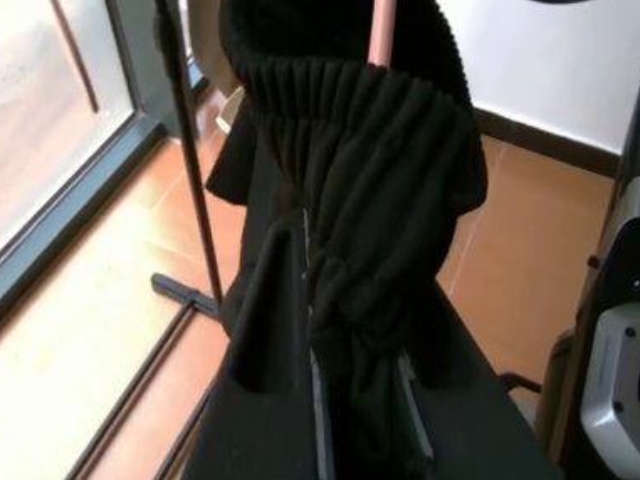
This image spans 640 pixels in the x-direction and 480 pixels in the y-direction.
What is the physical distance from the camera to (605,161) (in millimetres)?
1693

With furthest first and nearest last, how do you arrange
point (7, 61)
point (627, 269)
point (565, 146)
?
point (565, 146)
point (7, 61)
point (627, 269)

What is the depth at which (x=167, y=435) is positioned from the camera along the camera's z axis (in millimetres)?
1207

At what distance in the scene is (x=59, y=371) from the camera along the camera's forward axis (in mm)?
1247

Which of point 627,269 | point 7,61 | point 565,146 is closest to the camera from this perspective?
point 627,269

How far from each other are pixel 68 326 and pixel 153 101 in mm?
699

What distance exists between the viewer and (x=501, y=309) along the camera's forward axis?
147.4 centimetres

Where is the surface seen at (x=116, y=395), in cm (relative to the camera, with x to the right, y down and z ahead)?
(-47.5, 36.3, 123.8)

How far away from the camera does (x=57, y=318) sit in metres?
1.320

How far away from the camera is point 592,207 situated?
1.708 meters

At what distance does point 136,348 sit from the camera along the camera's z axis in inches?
51.41

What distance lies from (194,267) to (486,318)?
2.583 ft

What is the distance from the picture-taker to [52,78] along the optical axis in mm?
1331

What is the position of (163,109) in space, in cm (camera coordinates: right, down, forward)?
(-46.9, -38.7, 161.5)

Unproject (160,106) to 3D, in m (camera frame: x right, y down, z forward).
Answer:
(-0.477, -0.396, 1.609)

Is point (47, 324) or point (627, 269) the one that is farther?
point (47, 324)

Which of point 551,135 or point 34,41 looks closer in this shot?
point 34,41

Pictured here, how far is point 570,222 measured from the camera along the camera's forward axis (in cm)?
166.7

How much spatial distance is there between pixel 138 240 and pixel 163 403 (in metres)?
0.465

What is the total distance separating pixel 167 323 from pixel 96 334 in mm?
172

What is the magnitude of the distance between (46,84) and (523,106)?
1356 mm

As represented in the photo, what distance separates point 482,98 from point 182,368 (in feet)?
3.985
